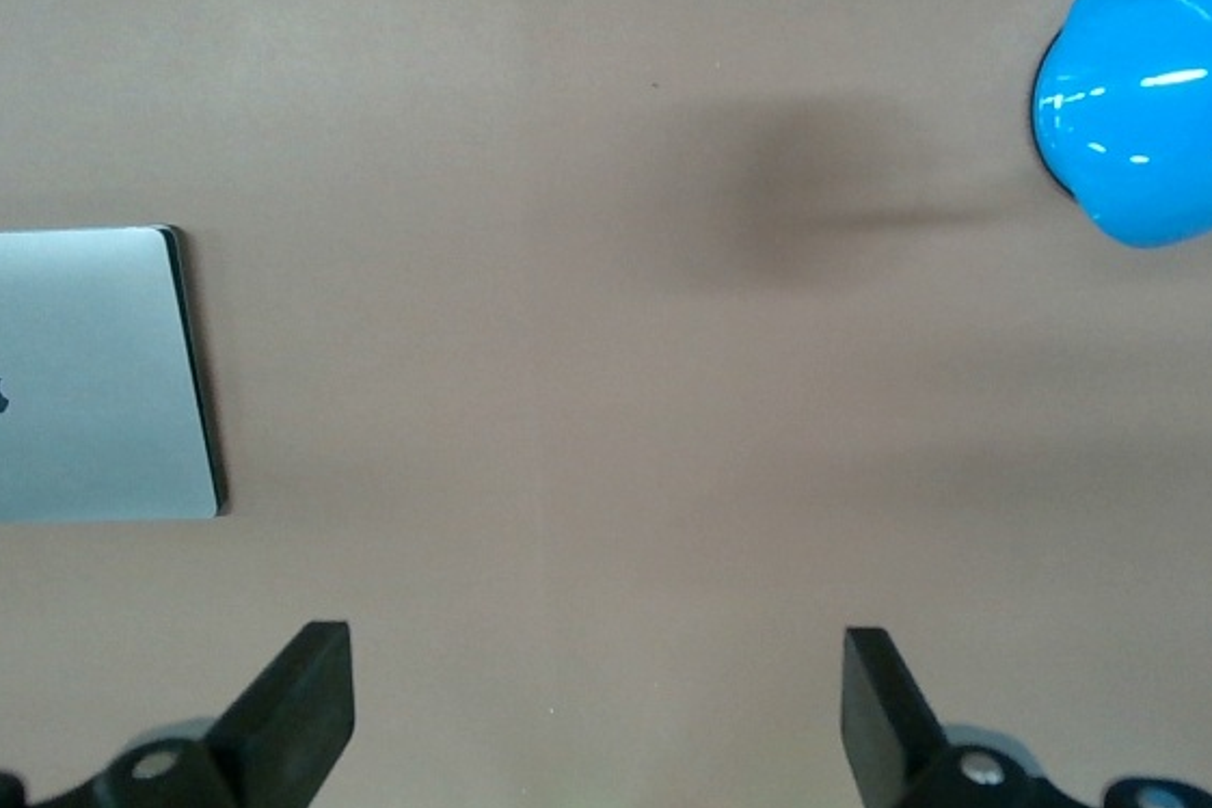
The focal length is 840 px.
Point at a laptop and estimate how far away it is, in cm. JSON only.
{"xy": [85, 407], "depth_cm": 58.5}
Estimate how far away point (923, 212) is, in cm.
54.7
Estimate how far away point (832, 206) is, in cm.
54.8
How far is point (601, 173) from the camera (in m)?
0.55
